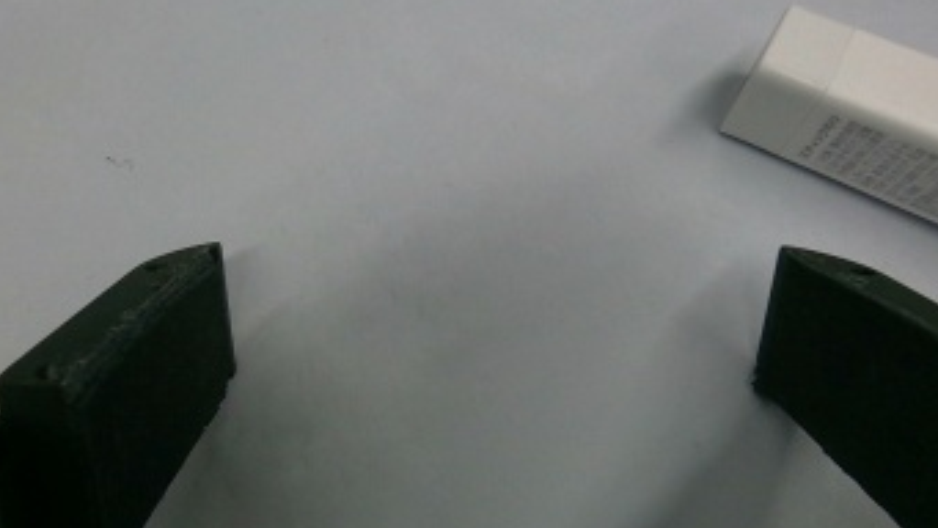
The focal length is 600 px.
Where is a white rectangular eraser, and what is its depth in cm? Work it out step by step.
Location: (887, 130)
Opposite edges: (871, 197), (931, 55)
Size in the image = sqrt((931 - 871)**2 + (197 - 55)**2) = 154 px
True size ~ 2.6 cm
Depth = focal length * true size / size in the image = 600 * 2.6 / 154 = 10.1 cm
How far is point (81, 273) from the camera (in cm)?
10.9
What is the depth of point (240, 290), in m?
0.108
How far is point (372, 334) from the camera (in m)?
0.104
